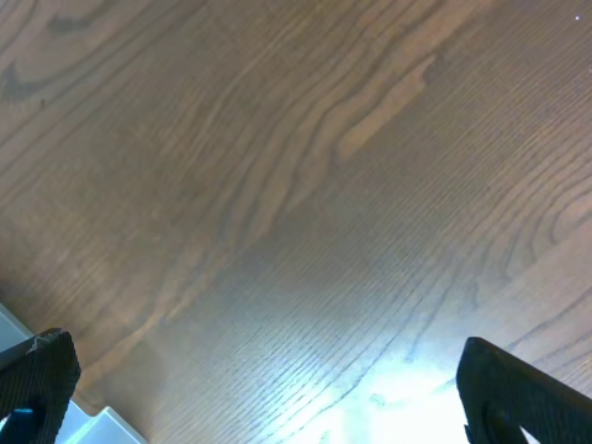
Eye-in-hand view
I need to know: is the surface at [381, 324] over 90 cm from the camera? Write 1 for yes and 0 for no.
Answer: 0
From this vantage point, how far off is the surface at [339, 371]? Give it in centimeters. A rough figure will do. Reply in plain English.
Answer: The distance between the lens and the surface at [339, 371] is 38 cm.
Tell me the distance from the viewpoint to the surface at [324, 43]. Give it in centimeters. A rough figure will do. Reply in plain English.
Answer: The surface at [324, 43] has a depth from the camera of 35 cm.
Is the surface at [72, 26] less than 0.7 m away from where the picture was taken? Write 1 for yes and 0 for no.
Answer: 1
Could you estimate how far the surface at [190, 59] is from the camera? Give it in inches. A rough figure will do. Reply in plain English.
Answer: The range from the camera to the surface at [190, 59] is 14 in.
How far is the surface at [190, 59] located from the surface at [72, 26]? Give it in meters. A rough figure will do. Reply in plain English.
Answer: Measured point to point, the surface at [190, 59] and the surface at [72, 26] are 0.12 m apart.
